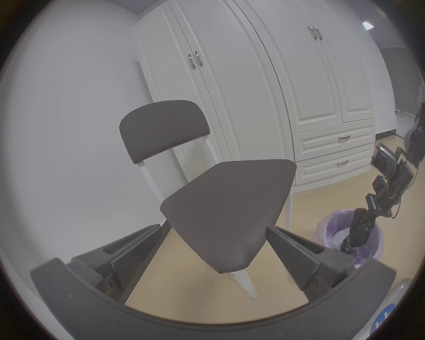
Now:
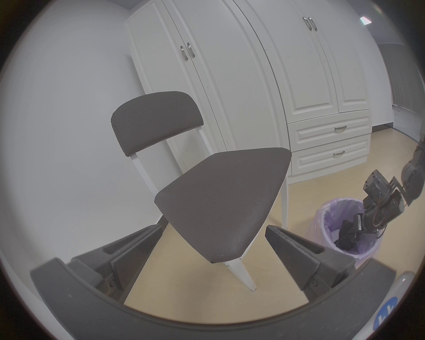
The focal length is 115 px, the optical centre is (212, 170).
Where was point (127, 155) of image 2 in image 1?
[134, 162]
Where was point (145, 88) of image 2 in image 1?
[152, 95]
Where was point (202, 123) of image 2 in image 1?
[208, 132]
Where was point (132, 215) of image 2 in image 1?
[136, 220]
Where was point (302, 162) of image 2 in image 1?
[306, 171]
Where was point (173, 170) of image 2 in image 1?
[178, 178]
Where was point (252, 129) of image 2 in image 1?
[258, 138]
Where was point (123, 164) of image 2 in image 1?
[128, 170]
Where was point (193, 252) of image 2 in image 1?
[195, 259]
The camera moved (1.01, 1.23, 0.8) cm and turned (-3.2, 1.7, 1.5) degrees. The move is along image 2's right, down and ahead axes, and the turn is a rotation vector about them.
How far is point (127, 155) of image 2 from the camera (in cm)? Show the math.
In image 1: (134, 162)
Lens distortion: too large to triangulate
Estimated depth: about 34.4 cm
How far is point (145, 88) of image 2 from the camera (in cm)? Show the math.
In image 1: (152, 95)
Lens distortion: too large to triangulate
Estimated depth: about 62.7 cm
